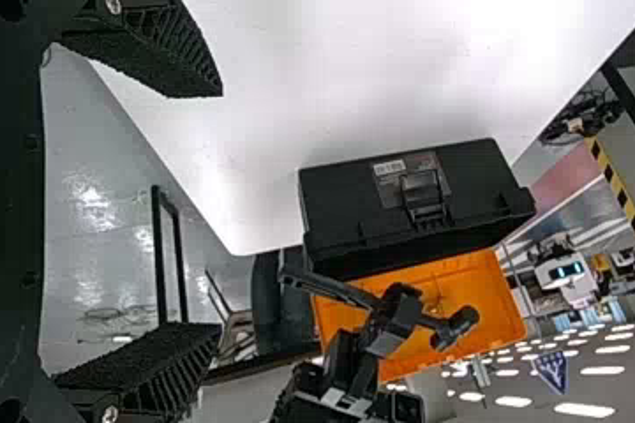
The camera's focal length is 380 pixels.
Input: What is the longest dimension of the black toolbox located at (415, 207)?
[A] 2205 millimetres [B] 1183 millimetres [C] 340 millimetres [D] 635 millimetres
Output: C
